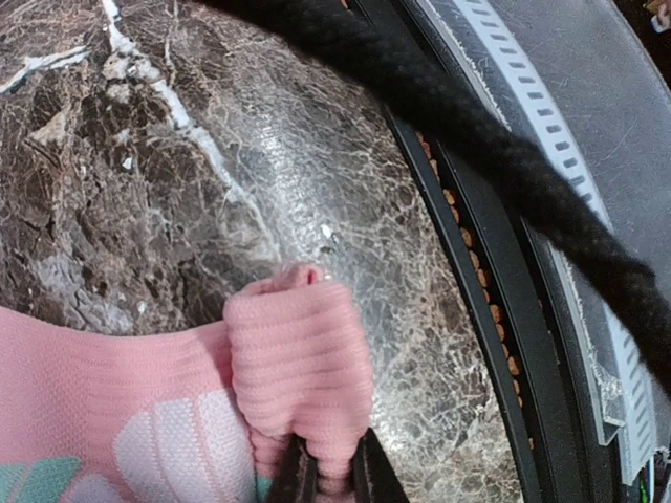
I need to know: is pixel <385, 137> over 8 centimeters from the camera? Answer yes or no.
=> yes
Which is nearest the camera out of pixel <423, 409> and pixel <358, 432>?
=> pixel <358, 432>
How much more depth does pixel <468, 85> have than pixel <154, 396> (centimeters)? Digits only.
=> 7.4
How far back from the lens is pixel <370, 341> (centimeters)? Digits only.
=> 11.5
Estimate the true distance between pixel <468, 85> and pixel <204, 422>. Report lengths in centimeters. Digits only.
=> 17.9
